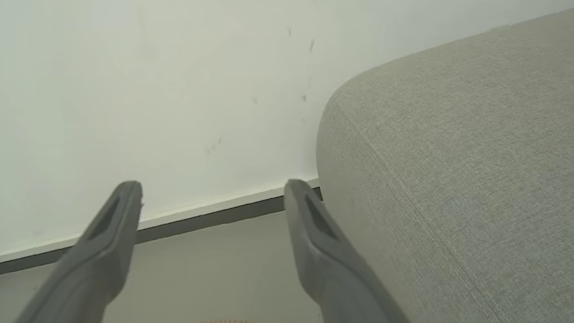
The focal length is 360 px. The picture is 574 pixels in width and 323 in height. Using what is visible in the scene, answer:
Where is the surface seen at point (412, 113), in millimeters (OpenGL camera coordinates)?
(127, 49, -402)

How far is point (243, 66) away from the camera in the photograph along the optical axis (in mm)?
684

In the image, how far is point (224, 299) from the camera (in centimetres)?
70.5

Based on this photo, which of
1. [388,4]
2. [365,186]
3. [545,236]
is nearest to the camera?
[545,236]

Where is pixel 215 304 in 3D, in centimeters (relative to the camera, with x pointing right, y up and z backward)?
(-14.2, -28.6, -69.6)

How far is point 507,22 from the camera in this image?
2.371ft

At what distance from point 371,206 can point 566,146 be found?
0.16 metres

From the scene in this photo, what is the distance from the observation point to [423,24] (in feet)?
2.31

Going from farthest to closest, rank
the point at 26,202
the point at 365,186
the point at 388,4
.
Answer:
the point at 26,202, the point at 388,4, the point at 365,186

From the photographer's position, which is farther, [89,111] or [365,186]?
[89,111]

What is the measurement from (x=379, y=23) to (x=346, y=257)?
0.68m

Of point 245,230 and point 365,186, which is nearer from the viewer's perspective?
point 365,186

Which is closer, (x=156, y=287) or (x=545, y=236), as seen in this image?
(x=545, y=236)

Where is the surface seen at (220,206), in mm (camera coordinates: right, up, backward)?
(-157, -106, -839)

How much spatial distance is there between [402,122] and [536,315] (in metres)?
0.22

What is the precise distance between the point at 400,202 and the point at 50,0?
0.62 m

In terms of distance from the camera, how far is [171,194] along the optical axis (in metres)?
0.82

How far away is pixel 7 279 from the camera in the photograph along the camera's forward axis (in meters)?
0.87

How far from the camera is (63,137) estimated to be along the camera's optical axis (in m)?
0.70

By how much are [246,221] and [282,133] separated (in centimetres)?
25.1

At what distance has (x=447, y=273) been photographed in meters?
0.27

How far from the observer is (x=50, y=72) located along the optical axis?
0.63 meters

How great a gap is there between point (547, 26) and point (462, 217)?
318 millimetres
